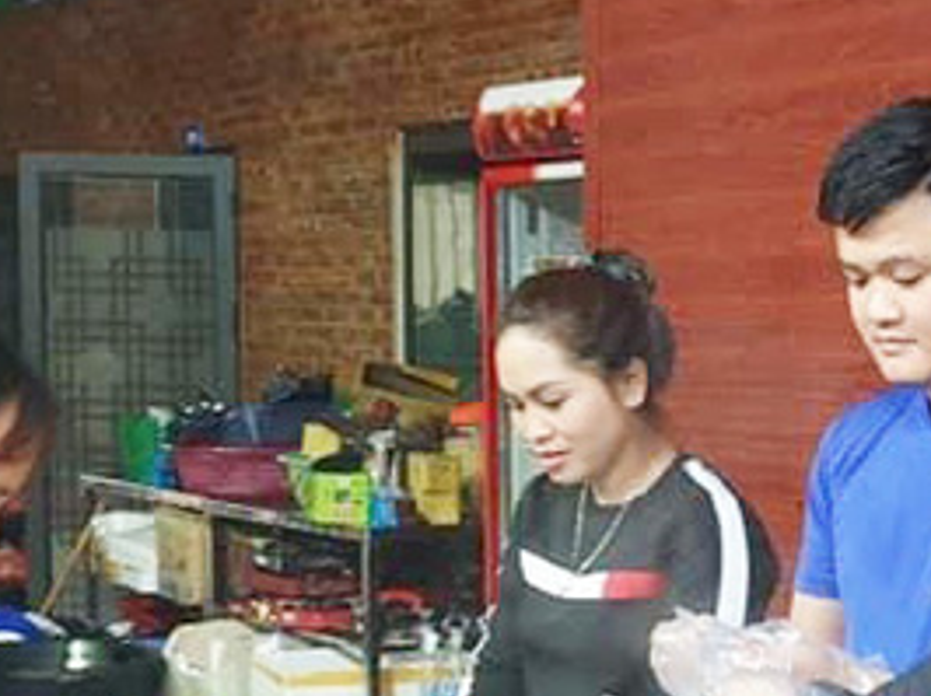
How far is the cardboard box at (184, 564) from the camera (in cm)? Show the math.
Edges: (183, 508), (187, 607)
Actual size ≈ 37.4 cm
Size in pixels = sqrt((187 - 183)^2 + (607 - 508)^2) = 99 px
Focal length ≈ 2050 px
Depth = focal length * actual size / size in pixels = 2050 * 37.4 / 99 = 774.4 cm
